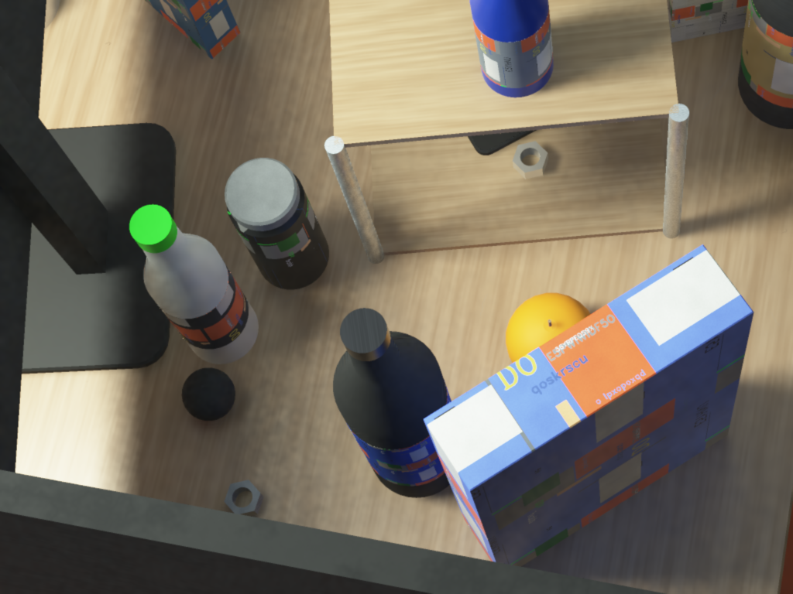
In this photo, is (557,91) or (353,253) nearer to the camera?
(557,91)

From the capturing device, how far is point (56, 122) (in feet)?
4.93

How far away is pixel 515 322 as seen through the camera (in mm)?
1329

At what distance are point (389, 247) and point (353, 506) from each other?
0.712 feet

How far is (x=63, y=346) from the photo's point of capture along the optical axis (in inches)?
55.86

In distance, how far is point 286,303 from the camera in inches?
55.82

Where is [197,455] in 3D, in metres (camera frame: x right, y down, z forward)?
(-0.160, 0.128, 1.383)

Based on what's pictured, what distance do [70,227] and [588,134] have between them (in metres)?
0.43

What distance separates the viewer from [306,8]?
4.952ft

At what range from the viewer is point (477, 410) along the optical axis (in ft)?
3.48

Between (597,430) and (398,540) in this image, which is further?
(398,540)

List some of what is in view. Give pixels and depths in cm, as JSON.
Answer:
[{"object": "bottle", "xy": [391, 402], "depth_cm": 115.0}, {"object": "nut", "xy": [236, 491], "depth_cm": 135.9}]

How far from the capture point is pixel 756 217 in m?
1.39

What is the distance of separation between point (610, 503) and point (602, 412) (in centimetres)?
26.1

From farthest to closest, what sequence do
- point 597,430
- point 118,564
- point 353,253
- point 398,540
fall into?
point 353,253, point 398,540, point 597,430, point 118,564

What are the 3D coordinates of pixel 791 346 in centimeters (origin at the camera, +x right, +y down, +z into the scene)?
(31.1, 3.9, 135.3)

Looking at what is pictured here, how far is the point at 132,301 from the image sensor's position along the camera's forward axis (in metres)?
1.43

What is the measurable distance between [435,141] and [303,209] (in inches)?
7.00
